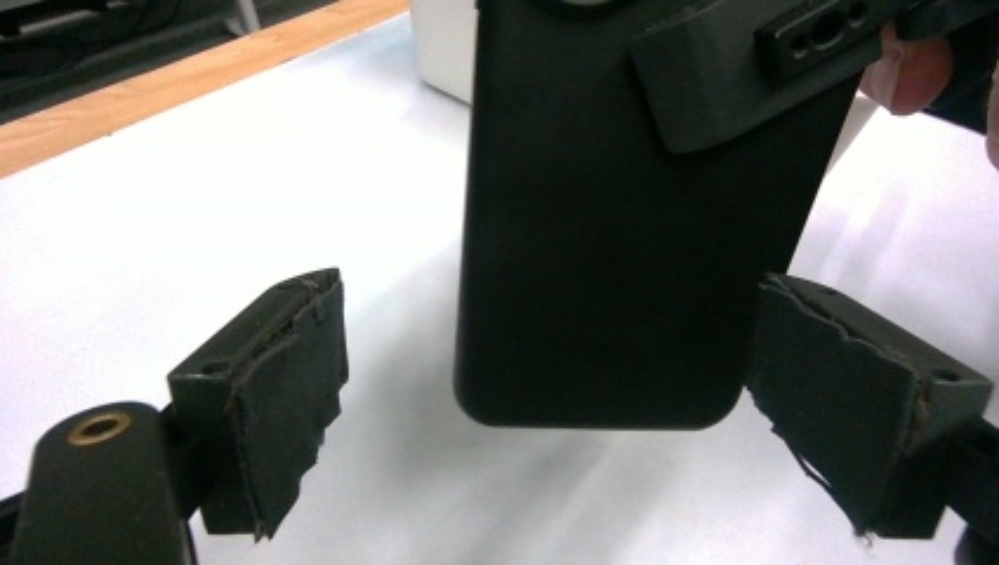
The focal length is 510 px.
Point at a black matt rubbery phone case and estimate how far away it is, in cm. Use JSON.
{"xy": [630, 236], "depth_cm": 10.7}
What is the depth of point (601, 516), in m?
0.186
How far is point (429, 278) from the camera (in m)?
0.253
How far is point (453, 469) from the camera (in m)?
0.195
